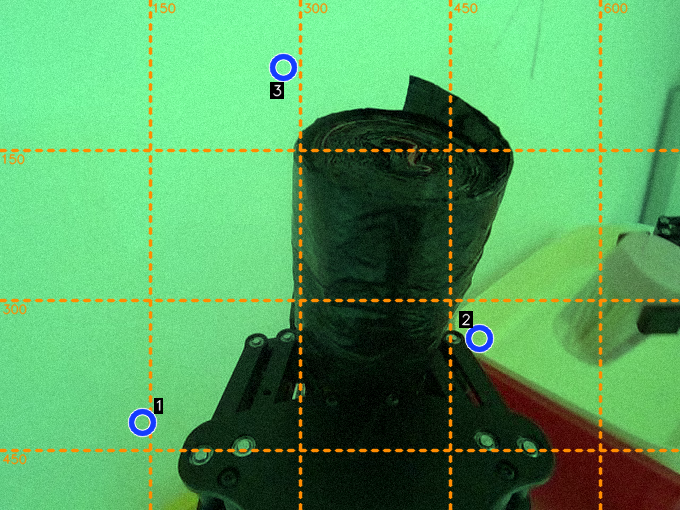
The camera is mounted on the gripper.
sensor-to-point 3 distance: 30.3 cm
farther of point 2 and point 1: point 2
